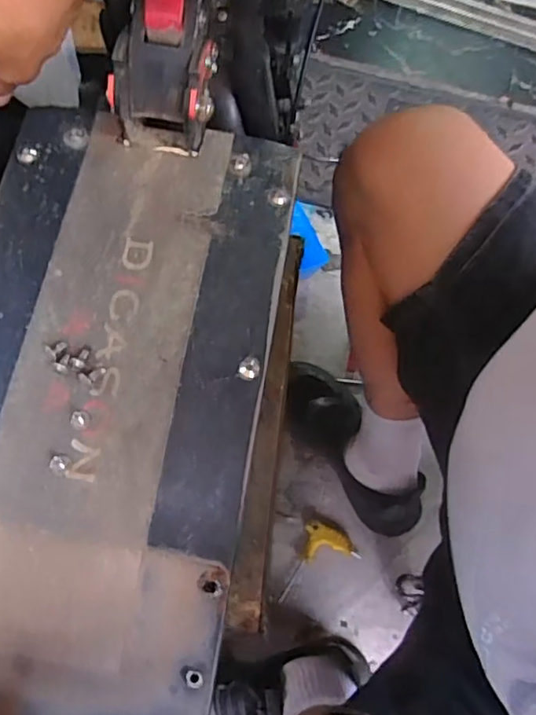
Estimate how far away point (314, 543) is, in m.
0.781
